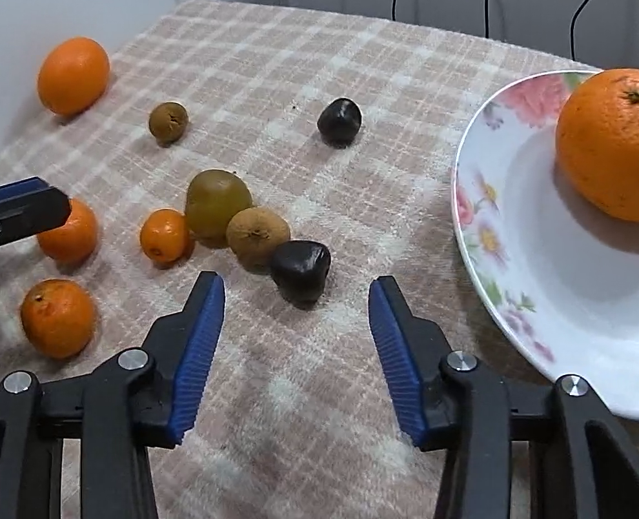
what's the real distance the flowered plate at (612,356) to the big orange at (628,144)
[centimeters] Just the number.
7.8
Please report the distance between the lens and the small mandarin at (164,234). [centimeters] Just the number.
17.4
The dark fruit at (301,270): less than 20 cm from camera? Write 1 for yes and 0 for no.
1
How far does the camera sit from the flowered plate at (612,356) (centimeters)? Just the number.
11.5
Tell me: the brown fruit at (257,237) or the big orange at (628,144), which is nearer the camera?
big orange
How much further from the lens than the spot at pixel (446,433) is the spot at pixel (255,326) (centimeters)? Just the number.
9.1
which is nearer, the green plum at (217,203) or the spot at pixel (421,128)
green plum at (217,203)
